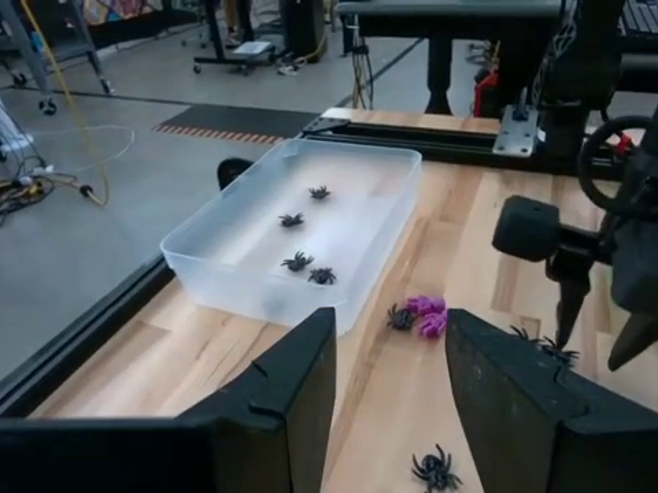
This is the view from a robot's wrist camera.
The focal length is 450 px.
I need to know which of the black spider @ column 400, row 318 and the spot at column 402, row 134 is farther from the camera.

the spot at column 402, row 134

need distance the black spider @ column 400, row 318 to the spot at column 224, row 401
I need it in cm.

33.6 centimetres

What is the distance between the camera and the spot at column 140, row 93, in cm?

399.6 centimetres

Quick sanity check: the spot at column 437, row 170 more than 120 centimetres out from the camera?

no

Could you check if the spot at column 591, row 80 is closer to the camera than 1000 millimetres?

yes

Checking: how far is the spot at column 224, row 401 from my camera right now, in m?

0.063 metres

